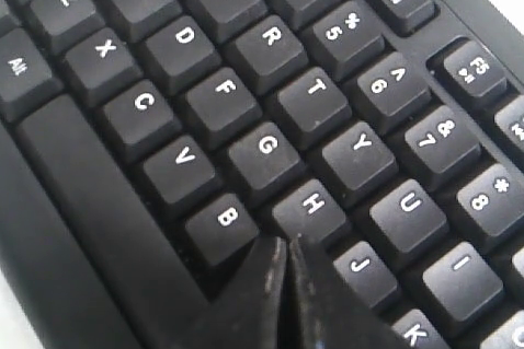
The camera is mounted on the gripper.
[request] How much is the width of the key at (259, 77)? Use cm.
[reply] 1.8 cm
